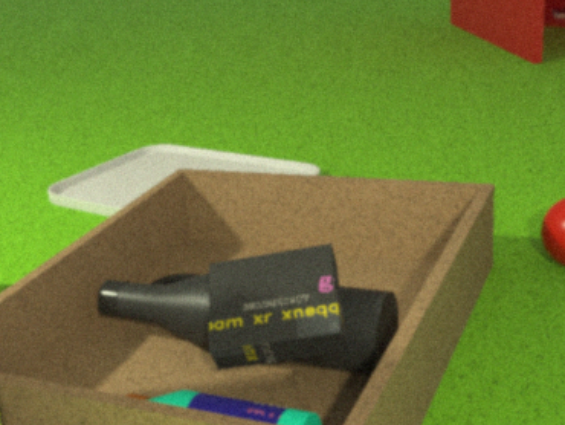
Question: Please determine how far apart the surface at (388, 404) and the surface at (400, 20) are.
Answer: 62.9 in

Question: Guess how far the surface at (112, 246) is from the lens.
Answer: 30.8 in

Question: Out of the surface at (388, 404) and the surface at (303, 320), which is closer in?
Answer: The surface at (388, 404)

